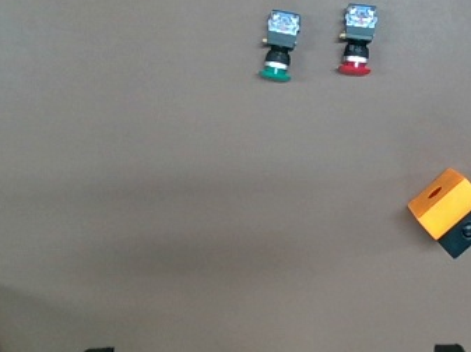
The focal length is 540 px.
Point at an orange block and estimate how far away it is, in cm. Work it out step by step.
Pixel: (452, 197)
Endpoints: (420, 224), (469, 181)
Size in the image = sqrt((469 - 420)^2 + (224 - 181)^2) = 65 px
Real size: about 7.1 cm
Depth = focal length * real size / size in the image = 540 * 7.1 / 65 = 59.0 cm
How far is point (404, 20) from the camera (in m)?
0.653
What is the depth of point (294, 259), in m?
0.698
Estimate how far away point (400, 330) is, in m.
0.711
